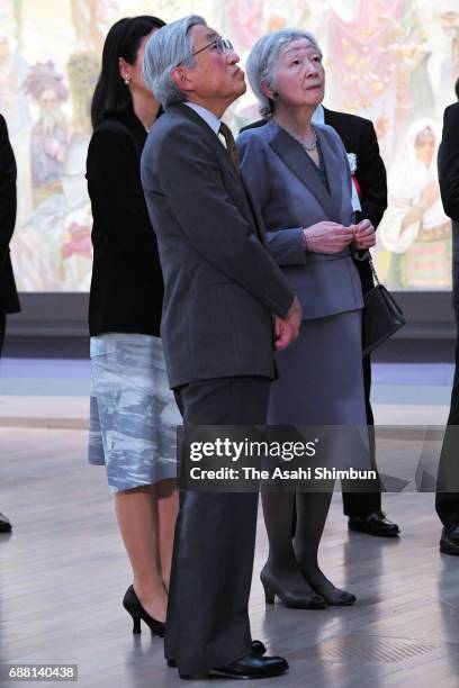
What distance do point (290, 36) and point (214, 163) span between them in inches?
83.1

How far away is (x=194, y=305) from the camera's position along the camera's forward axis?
863cm

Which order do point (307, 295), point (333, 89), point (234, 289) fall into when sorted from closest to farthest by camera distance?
point (234, 289)
point (307, 295)
point (333, 89)

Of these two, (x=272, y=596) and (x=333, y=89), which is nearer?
(x=272, y=596)

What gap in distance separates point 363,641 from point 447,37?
16.0 meters

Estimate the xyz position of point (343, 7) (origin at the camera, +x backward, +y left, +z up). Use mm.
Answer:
(-26141, -952, 2808)

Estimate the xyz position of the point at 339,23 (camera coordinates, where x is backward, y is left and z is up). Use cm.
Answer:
(-2620, -92, 268)

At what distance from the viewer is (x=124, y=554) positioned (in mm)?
12695

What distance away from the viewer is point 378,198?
44.9 feet

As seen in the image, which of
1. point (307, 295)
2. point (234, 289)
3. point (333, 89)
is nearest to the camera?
point (234, 289)

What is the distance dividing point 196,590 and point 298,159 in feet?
7.86

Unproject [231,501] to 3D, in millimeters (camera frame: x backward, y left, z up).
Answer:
(-8672, -5, -437)

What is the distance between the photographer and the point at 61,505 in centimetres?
1532

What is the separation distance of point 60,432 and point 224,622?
12427mm

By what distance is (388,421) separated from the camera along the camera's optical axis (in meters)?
20.1

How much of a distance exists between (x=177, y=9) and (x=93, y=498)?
1237cm

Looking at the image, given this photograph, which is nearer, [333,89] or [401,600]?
[401,600]

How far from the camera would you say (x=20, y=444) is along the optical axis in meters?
20.0

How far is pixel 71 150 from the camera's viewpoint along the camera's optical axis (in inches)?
1130

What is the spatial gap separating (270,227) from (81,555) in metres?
2.50

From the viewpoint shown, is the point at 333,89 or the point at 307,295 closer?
the point at 307,295

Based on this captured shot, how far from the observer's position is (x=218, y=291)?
28.2 feet

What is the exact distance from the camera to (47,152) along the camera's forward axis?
28766mm
